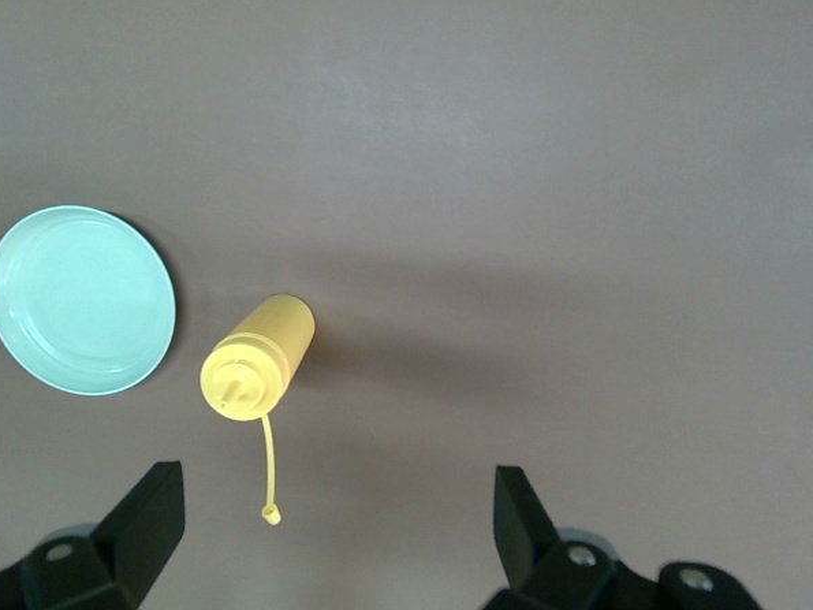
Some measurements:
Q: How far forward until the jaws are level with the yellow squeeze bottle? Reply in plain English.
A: Estimated 0.221 metres.
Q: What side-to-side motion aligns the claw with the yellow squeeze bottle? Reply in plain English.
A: Approximately 0.084 metres to the left.
